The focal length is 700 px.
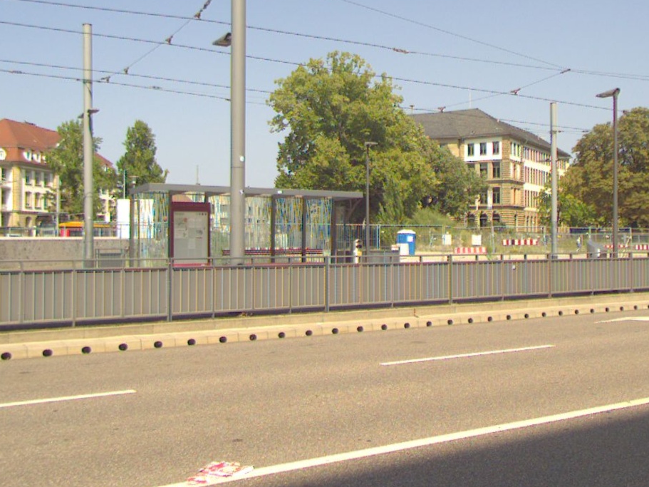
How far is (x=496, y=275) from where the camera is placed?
14.6 m

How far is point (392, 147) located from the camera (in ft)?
250

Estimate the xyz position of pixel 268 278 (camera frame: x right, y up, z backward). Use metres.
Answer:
(-0.94, -0.55, -11.78)

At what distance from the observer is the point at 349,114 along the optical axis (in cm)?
7405

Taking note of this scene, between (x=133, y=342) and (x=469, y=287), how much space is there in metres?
7.10

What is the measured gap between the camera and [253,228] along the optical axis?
77.6ft

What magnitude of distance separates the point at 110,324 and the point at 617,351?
6.91 metres

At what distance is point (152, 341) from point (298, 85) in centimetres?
6533

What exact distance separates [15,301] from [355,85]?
226 feet

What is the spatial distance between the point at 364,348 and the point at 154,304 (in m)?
3.51

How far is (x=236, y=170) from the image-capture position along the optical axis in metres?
11.5

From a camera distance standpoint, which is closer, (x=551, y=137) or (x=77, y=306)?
(x=77, y=306)

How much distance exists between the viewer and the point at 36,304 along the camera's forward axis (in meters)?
9.89

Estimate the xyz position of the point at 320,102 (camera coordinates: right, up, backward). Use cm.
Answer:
(-47, 1527, -7867)

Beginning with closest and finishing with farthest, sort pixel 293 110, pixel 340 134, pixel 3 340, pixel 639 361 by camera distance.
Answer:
pixel 639 361 → pixel 3 340 → pixel 293 110 → pixel 340 134

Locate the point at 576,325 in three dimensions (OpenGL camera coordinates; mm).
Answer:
(4182, -1301, -11665)

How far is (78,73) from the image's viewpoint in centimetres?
2028

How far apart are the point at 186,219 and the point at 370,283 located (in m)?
10.6

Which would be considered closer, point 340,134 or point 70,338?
point 70,338

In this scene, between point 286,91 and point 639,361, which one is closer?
point 639,361

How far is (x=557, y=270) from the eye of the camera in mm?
15631

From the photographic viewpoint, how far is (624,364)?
25.6 feet

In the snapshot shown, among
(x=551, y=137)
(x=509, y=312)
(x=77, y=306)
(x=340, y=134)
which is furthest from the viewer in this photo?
(x=340, y=134)
